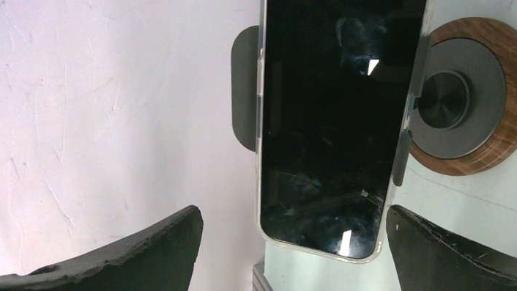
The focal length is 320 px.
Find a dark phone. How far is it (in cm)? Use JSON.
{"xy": [342, 42], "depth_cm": 14.2}
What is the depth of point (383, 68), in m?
0.14
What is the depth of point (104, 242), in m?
0.46
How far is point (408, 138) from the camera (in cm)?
14.7
